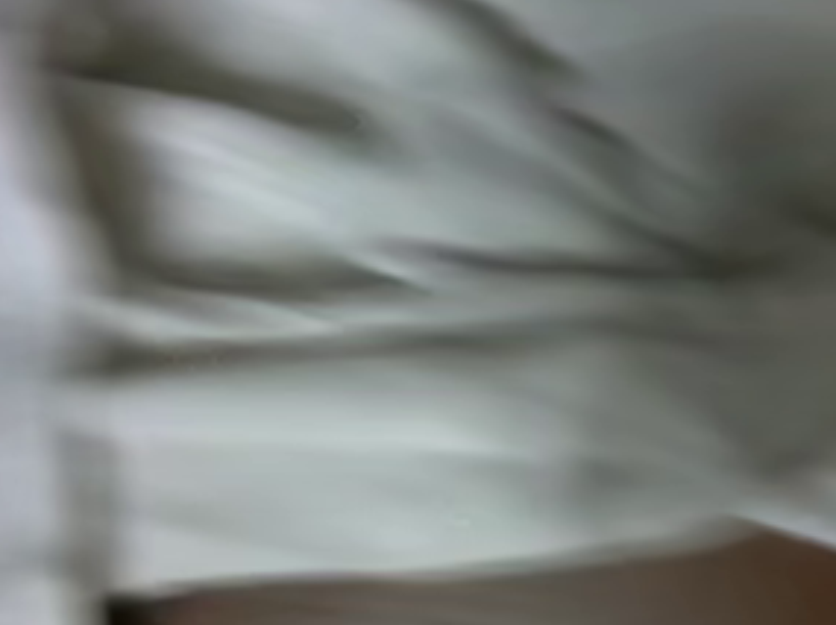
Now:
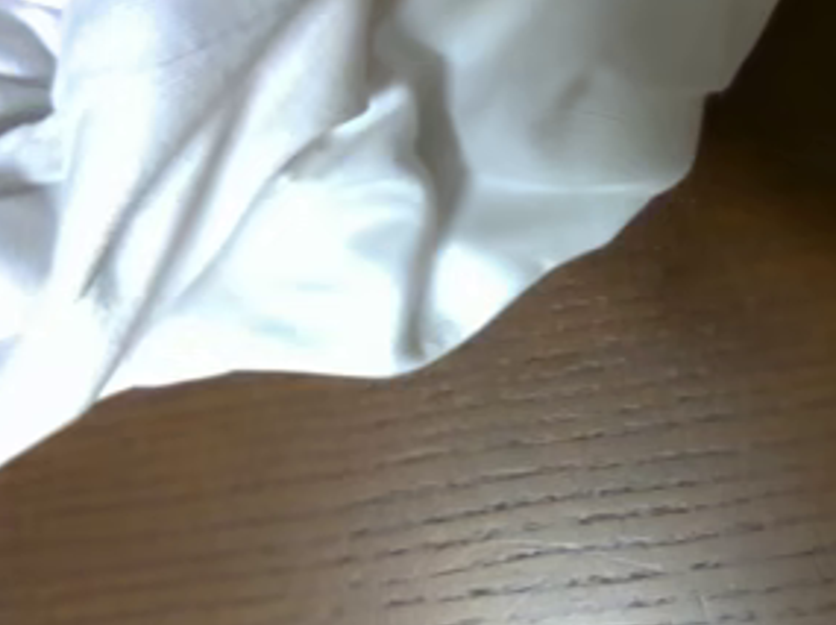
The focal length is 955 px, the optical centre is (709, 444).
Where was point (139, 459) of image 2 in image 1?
[583, 570]
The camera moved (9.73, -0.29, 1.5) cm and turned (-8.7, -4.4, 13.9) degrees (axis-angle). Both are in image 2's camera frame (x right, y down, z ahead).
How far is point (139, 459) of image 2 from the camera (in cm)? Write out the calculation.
In image 1: (583, 570)
Lens distortion: small
Without the rotation = (583, 570) rotated by (8.7, 4.4, -13.9) degrees = (673, 443)
Disparity in x = 673 - 139 = 534 px
Pixels from centre = 673 - 709 = -36 px
Depth = (focal length * move right - pixels from centre * move ahead) / disparity = (955 * 9.73 - (-36) * 1.5) / 534 = (9292.15 - (-54)) / 534 = 9346.15 / 534 = 17.5 cm
